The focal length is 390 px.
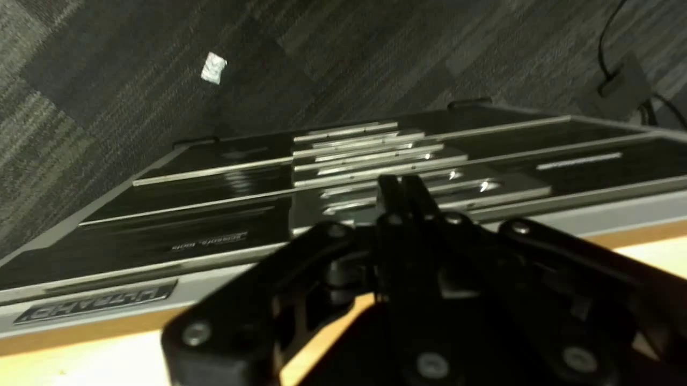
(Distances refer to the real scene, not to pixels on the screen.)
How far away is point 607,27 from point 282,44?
34.51 inches

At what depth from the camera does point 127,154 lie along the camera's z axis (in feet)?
3.33

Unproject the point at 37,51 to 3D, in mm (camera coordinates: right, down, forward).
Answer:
(-725, -323, 919)

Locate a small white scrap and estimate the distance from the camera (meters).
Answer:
[213,68], 0.975 meters

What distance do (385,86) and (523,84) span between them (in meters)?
0.39

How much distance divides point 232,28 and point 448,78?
1.872ft

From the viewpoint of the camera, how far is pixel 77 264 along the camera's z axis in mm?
302

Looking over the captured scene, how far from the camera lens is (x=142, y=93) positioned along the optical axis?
0.97m

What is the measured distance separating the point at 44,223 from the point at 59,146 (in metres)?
0.22

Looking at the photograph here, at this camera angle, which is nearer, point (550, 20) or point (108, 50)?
point (108, 50)

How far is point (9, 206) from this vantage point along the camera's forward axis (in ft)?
3.35

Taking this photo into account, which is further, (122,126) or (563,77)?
(563,77)

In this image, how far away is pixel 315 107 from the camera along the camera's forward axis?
1035mm

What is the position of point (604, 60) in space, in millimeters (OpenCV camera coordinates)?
(716, -358, 1092)

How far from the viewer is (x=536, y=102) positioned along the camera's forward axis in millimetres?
1106

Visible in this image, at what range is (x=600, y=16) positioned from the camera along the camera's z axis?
105.4 cm

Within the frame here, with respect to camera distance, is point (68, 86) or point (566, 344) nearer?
point (566, 344)

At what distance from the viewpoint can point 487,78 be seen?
106.8 centimetres
